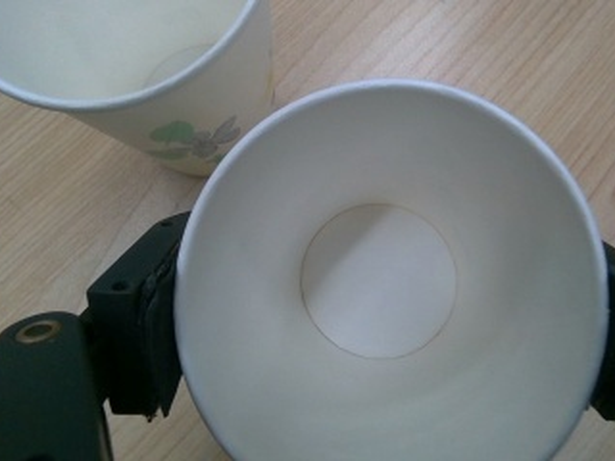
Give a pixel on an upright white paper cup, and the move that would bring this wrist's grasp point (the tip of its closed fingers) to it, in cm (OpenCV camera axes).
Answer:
(391, 279), offset (1.4, 1.3, 2.0)

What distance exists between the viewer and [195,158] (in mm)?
131

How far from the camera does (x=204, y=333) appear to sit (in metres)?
0.078

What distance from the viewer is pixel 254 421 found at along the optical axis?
0.077 meters

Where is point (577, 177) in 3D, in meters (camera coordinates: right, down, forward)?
(0.100, -0.020, 0.151)

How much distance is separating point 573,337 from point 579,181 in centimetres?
10.2

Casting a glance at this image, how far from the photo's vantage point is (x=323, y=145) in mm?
89

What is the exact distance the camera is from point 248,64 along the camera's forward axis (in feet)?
0.317

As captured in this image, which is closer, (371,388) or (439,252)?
(371,388)

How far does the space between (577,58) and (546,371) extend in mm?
140

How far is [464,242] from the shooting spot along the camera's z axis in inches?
4.46

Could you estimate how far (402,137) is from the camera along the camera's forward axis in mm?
89

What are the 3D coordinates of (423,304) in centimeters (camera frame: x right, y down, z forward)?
(3.6, 2.3, 12.7)

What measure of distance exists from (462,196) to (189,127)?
68 mm

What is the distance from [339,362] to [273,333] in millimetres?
26

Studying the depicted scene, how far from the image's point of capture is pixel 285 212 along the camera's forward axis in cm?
10.1

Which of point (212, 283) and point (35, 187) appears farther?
point (35, 187)

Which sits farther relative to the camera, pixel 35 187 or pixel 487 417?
pixel 35 187
